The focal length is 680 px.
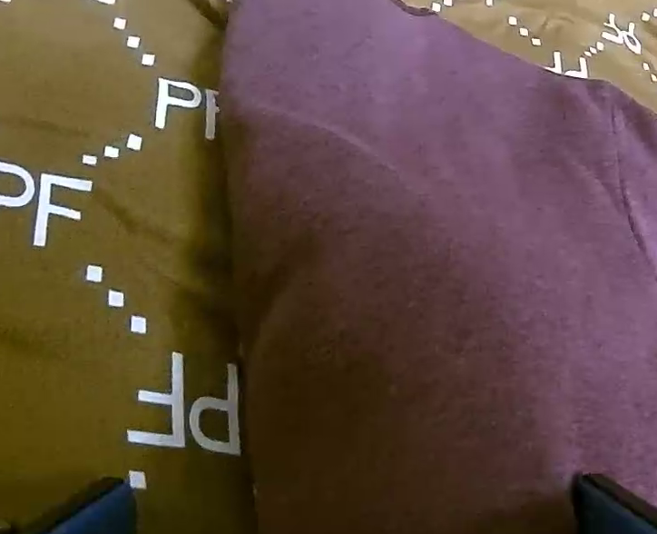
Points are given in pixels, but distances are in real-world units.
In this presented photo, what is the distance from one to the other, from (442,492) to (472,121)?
0.14m

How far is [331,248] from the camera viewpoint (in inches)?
6.31

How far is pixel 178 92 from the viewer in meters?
0.22

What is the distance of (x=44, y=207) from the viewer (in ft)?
0.56

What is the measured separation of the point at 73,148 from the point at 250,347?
80 millimetres

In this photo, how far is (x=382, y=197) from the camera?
0.17 metres

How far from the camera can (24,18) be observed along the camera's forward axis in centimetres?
19.5

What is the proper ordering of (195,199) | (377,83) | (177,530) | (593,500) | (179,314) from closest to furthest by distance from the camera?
(593,500) → (177,530) → (179,314) → (195,199) → (377,83)

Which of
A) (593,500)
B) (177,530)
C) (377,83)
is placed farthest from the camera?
(377,83)

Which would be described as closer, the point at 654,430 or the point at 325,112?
the point at 654,430

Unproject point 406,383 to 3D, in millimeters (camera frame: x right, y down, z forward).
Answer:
(17, 26, 146)

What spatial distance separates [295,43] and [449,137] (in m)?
0.06

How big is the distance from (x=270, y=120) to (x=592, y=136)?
0.14 metres

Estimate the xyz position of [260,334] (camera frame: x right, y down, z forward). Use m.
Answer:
(-0.016, 0.016, 0.163)

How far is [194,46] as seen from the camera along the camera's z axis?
0.755 feet

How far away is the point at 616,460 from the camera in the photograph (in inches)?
6.06

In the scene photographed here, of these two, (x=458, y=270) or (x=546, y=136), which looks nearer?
(x=458, y=270)

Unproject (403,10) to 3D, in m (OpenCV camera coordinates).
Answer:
(0.030, -0.106, 0.261)

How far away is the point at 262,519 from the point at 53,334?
68mm

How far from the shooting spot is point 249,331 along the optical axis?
0.552 feet

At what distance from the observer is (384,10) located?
251 millimetres

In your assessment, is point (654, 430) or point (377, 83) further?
point (377, 83)

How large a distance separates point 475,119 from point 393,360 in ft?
0.40
